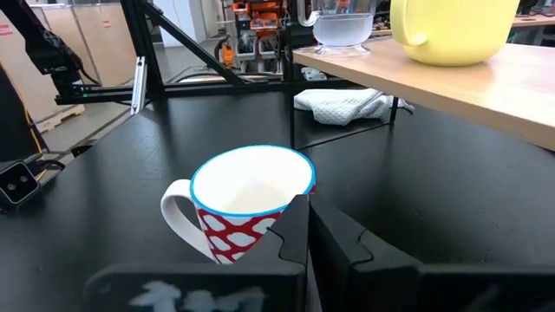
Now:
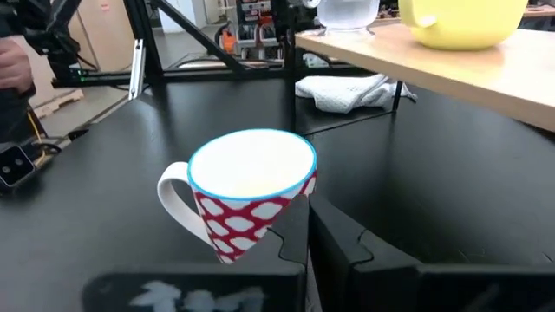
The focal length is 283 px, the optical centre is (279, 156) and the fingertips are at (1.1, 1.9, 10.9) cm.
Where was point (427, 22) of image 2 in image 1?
[418, 41]
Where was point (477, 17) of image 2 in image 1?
[466, 36]
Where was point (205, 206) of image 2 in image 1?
[207, 222]
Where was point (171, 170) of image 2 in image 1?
[174, 187]
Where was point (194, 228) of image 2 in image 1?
[196, 243]
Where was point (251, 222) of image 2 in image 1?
[252, 237]
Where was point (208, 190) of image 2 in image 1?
[211, 207]
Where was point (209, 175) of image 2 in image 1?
[212, 191]
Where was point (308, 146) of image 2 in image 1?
[307, 161]
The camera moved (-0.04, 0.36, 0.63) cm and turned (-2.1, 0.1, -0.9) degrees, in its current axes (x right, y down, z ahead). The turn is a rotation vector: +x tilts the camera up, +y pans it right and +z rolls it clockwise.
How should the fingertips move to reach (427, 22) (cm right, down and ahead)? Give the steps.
Same point in image 1: (418, 41)
Lens distortion: small
Without the rotation = (418, 41) rotated by (2.1, -0.1, 0.9) degrees = (421, 31)
Disparity in y = 31 - 22 = 9 px, too small to triangulate
Depth by eye ~ 21.8 cm
Right of the camera ~ 11.5 cm
Down from the camera ~ -10.5 cm
Offset = (right, down, depth) - fingertips = (11.5, -10.5, 21.8) - (1.1, 1.9, 10.9) = (10.4, -12.4, 10.9) cm
Between the fingers? no
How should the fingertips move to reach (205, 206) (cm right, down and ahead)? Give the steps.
Same point in image 1: (207, 222)
Lens distortion: small
Without the rotation = (207, 222) rotated by (2.1, -0.1, 0.9) degrees = (206, 210)
Disparity in y = 210 - 206 = 4 px, too small to triangulate
Depth by eye ~ 16.8 cm
Right of the camera = (x - centre x) * depth / focal length = (205 - 279) * 16.8 / 283 = -4.4 cm
Down from the camera = (y - centre y) * depth / focal length = (206 - 156) * 16.8 / 283 = 3.0 cm
Offset = (right, down, depth) - fingertips = (-4.4, 3.0, 16.8) - (1.1, 1.9, 10.9) = (-5.5, 1.1, 5.9) cm
Between the fingers? no
